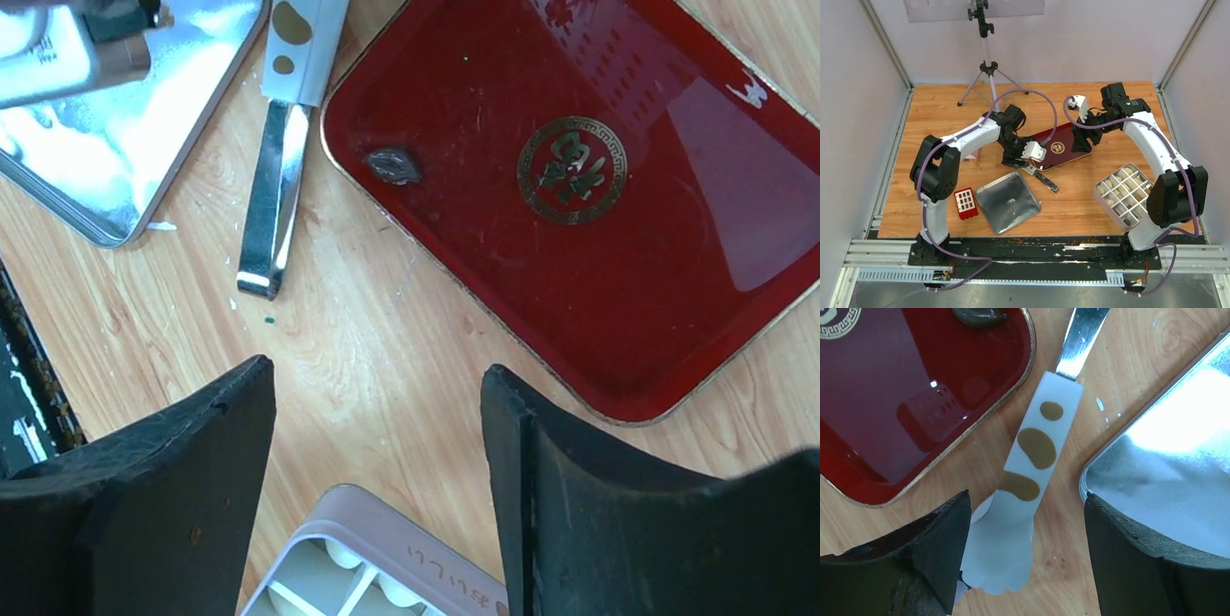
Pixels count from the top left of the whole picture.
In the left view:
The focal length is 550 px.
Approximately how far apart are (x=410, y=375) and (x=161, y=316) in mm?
161

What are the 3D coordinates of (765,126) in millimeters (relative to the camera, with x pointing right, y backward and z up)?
(175, -272, 89)

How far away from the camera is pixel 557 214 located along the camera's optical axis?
11.51 inches

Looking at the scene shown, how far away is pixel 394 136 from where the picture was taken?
0.986ft

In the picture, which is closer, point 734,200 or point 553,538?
point 553,538

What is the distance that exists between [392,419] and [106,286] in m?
0.200

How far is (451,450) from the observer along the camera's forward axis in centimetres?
31.8

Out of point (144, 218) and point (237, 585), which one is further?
point (144, 218)

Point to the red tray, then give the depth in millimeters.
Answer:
[630,192], 286 millimeters

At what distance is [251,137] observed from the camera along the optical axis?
31.6cm

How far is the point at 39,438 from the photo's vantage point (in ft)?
1.198

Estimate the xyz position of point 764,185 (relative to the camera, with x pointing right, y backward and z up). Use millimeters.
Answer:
(177, -275, 61)

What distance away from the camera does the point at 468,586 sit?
0.993 ft

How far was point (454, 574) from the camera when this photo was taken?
0.305 meters

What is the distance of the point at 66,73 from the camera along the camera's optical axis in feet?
0.444

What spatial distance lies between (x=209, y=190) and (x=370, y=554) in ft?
0.734

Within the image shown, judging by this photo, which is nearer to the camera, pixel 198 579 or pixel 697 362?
pixel 198 579

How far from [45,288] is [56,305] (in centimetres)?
1.3
